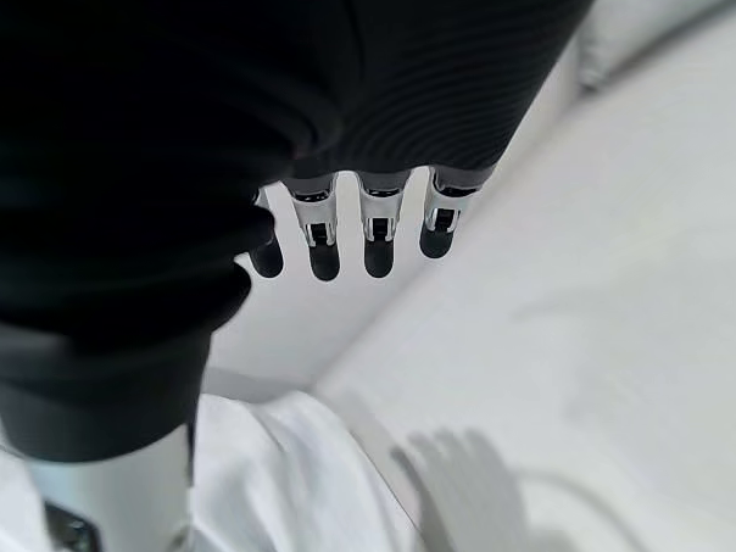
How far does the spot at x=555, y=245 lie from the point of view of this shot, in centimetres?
40 cm from the camera.

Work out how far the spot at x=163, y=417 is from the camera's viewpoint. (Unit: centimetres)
I'd say 6 cm.

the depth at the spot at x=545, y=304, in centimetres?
Depth: 36 cm.

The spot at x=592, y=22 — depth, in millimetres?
The depth is 547 mm.

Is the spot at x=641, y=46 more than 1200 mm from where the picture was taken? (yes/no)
No.

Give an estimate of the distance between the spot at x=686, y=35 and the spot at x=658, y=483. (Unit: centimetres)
Around 53 cm, point to point.

